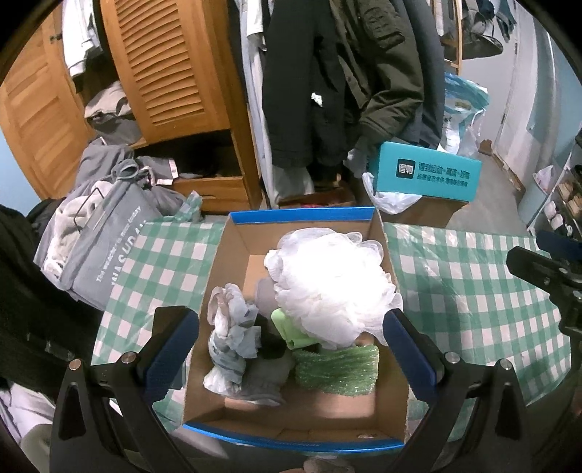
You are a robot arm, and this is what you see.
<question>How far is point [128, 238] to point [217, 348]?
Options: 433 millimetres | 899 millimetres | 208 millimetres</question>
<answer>433 millimetres</answer>
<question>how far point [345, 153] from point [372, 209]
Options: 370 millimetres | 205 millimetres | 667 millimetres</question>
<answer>370 millimetres</answer>
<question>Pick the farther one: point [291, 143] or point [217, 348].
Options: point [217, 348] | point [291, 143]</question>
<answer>point [291, 143]</answer>
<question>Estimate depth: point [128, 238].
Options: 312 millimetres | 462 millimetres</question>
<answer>462 millimetres</answer>
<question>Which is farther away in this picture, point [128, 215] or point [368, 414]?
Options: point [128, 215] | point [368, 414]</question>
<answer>point [128, 215]</answer>
